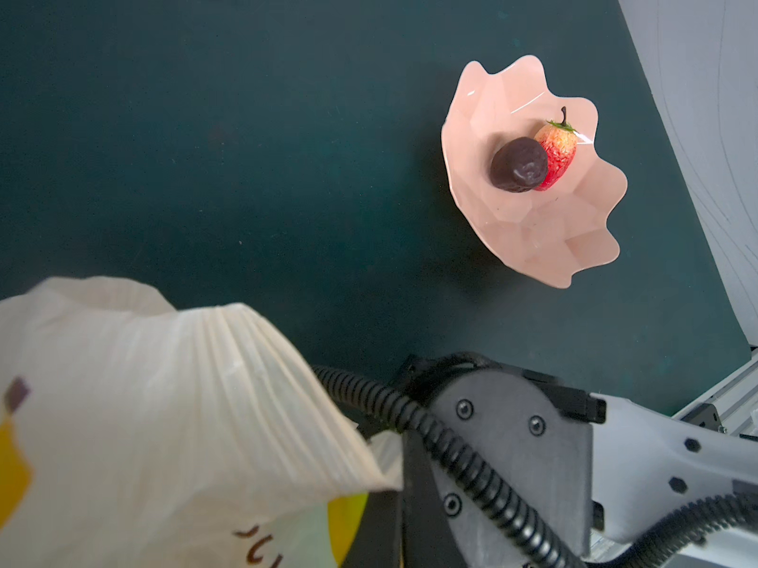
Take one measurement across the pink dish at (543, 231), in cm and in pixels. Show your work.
Real size ≈ 22.5 cm
Edges: (490, 74), (576, 272)
Size in the image = √((576 − 490)² + (272 − 74)²) = 216 px
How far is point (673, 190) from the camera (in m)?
0.529
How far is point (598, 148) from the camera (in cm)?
47.7
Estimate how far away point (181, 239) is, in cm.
25.9
